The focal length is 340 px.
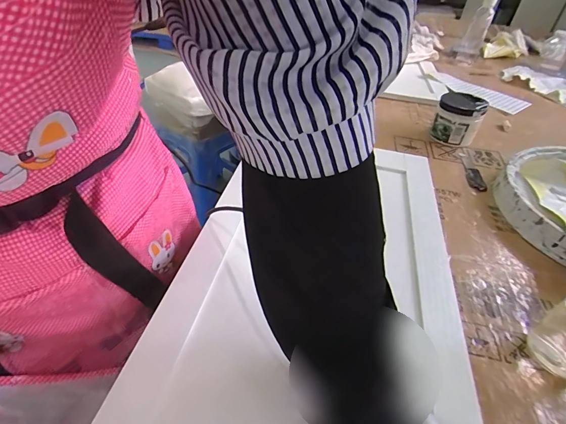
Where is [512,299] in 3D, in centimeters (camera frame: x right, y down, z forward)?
(25.2, 9.6, 37.5)

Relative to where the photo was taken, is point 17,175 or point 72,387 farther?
point 72,387

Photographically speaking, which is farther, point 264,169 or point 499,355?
point 499,355

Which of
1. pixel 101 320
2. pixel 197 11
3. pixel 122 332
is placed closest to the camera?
pixel 197 11

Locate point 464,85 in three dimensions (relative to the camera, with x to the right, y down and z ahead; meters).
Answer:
(0.437, -0.306, 0.824)

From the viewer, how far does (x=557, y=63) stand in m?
0.915

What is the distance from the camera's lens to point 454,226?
0.473 metres

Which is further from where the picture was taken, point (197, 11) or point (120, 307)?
point (120, 307)

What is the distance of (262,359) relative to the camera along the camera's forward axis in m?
0.307

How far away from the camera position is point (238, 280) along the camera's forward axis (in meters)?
0.373

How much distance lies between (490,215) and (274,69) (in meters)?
0.453

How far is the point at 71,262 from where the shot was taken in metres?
0.289

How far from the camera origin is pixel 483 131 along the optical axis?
68.7cm

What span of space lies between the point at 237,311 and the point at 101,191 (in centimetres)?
17.0

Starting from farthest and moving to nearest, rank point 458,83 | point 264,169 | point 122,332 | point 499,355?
point 458,83 → point 122,332 → point 499,355 → point 264,169

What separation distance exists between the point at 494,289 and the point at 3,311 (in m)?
0.478

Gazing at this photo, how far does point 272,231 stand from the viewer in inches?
8.12

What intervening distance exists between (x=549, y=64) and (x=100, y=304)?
1.205 m

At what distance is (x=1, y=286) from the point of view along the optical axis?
26.7 centimetres

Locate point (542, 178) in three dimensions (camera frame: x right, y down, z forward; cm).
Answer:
(37.3, -4.8, 49.2)

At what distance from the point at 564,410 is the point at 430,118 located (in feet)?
1.719

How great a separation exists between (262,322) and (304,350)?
0.112m

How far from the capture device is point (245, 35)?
0.147m
